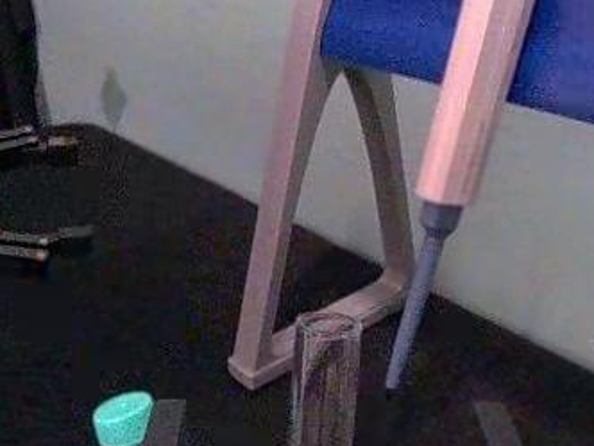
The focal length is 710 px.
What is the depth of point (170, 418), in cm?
15.2
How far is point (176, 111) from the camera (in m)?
0.77
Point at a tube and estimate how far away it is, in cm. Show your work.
Pixel: (326, 385)
Endpoints: (289, 439), (353, 444)
Size in pixels = √((353 − 289)² + (444 − 439)²) = 64 px
Actual size ≈ 1.8 cm
Distance from the camera = focal length × actual size / size in pixels = 710 × 1.8 / 64 = 20.0 cm
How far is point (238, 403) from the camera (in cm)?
43.1
